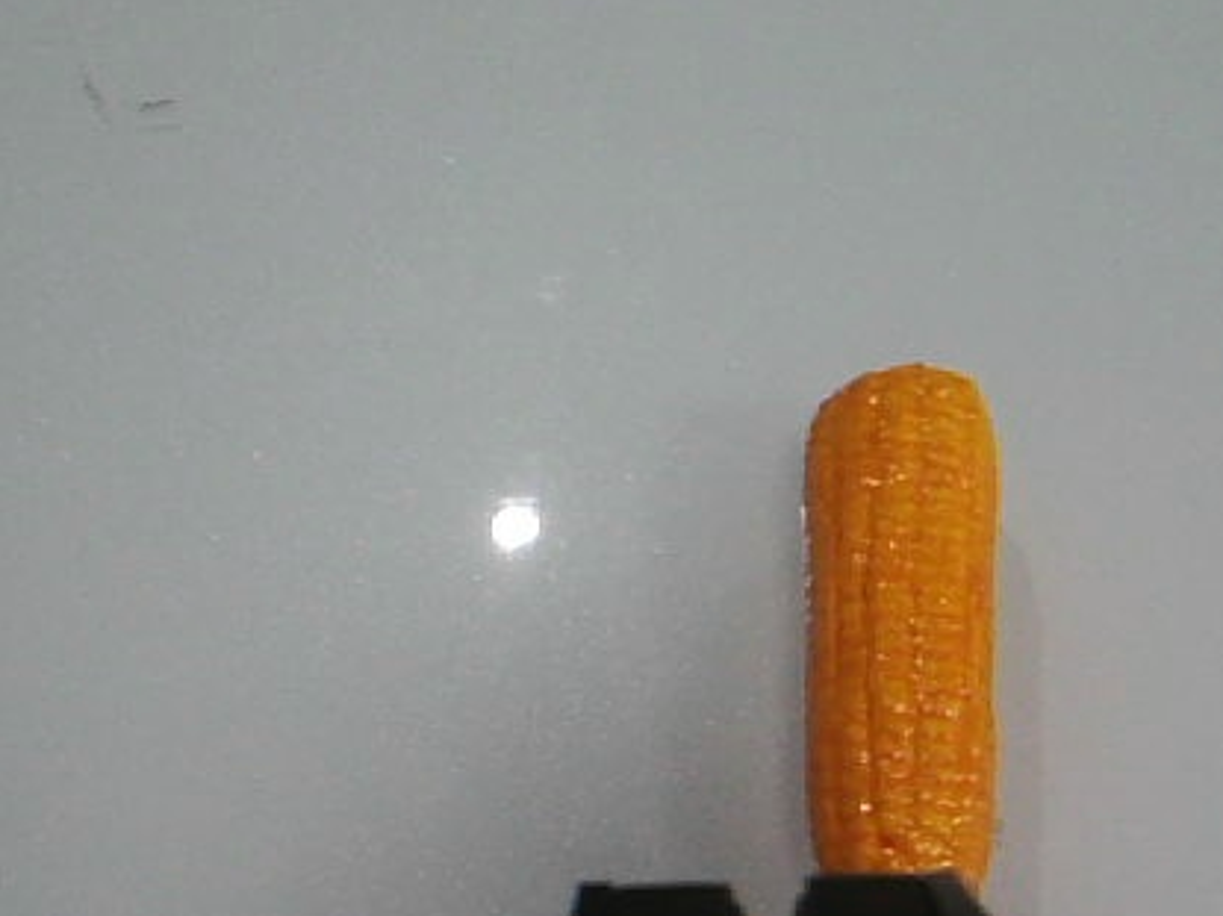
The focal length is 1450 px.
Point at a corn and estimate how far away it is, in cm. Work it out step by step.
Position in the image: (903, 452)
Edge pixels: (810, 625), (993, 627)
Size in the image = √((993 - 810)² + (627 - 625)²) = 183 px
Actual size ≈ 3.8 cm
Depth = focal length · actual size / size in the image = 1450 · 3.8 / 183 = 30.1 cm
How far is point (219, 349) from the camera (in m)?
0.397
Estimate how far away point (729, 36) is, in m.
0.442
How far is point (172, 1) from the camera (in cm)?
46.4
